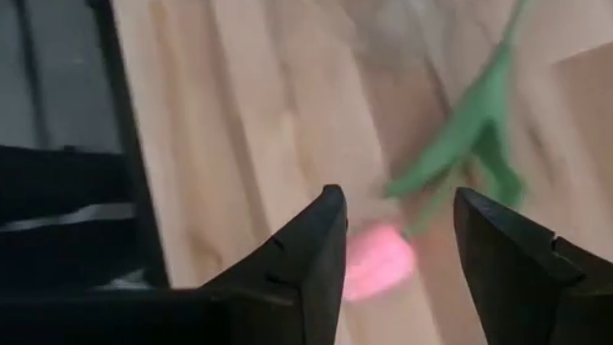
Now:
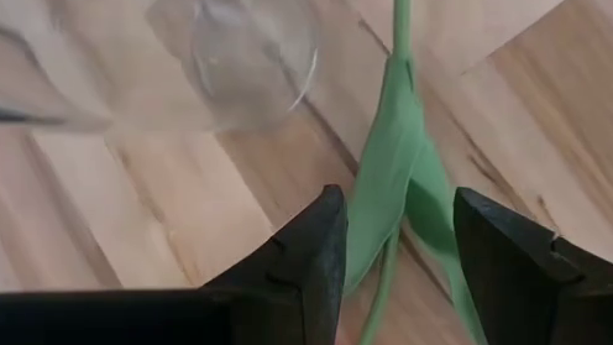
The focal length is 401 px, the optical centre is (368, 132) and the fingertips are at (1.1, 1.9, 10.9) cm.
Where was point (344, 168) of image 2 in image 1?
[440, 111]
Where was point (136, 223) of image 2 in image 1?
[276, 113]
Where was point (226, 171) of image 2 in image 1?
[353, 86]
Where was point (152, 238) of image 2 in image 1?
[284, 125]
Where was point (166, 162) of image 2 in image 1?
[313, 76]
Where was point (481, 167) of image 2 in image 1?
[534, 133]
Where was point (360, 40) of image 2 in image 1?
[475, 34]
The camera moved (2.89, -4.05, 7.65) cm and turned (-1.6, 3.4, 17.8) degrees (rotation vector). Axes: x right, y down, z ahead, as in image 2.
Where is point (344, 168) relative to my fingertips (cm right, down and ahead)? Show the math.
In image 1: (440, 111)
Lens distortion: small
With the camera's turn undone = (440, 111) rotated by (1.6, -3.4, -17.8) degrees = (405, 83)
Disparity in y = 83 - 168 = -85 px
Pixels from centre = 83 - 132 = -49 px
Depth = (focal length * move down - pixels from centre * move ahead) / disparity = (401 * (-4.05) - (-49) * 7.65) / (-85) = (-1624.05 - (-374.85)) / (-85) = -1249.2 / (-85) = 14.7 cm
Right of the camera = (x - centre x) * depth / focal length = (344 - 368) * 14.7 / 401 = -0.9 cm
Down from the camera = (y - centre y) * depth / focal length = (168 - 132) * 14.7 / 401 = 1.3 cm
From the fingertips = (right, down, depth) - fingertips = (-0.9, 1.3, 14.7) - (1.1, 1.9, 10.9) = (-2.0, -0.6, 3.8) cm
Is that point where the fingertips would close? no
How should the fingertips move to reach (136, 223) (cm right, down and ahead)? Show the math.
In image 1: (276, 113)
Lens distortion: small
With the camera's turn undone = (276, 113) rotated by (1.6, -3.4, -17.8) degrees = (248, 135)
Disparity in x = 248 - 136 = 112 px
Pixels from centre = 248 - 368 = -120 px
Depth = (focal length * move right - pixels from centre * move ahead) / disparity = (401 * 2.89 - (-120) * 7.65) / 112 = (1158.89 - (-918)) / 112 = 2076.89 / 112 = 18.5 cm
Right of the camera ≈ -10.8 cm
Down from the camera ≈ 4.3 cm
From the fingertips = (right, down, depth) - fingertips = (-10.8, 4.3, 18.5) - (1.1, 1.9, 10.9) = (-11.9, 2.4, 7.6) cm
Is that point where the fingertips would close? no
